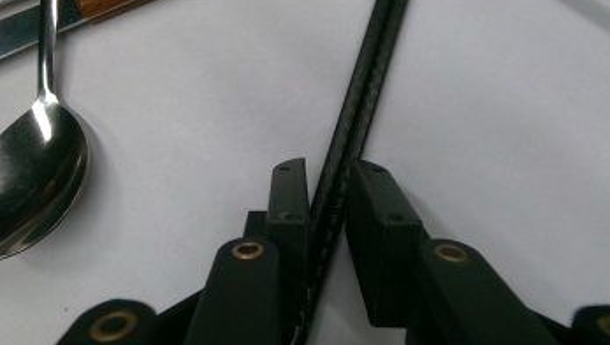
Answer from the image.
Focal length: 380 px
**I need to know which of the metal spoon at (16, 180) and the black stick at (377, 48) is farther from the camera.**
the black stick

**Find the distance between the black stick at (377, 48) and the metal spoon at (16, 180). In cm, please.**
11 centimetres

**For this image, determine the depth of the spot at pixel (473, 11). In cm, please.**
13 centimetres

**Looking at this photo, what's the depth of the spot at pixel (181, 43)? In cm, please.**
13 centimetres

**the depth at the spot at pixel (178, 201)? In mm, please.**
110 millimetres

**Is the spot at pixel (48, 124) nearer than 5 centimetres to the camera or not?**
nope

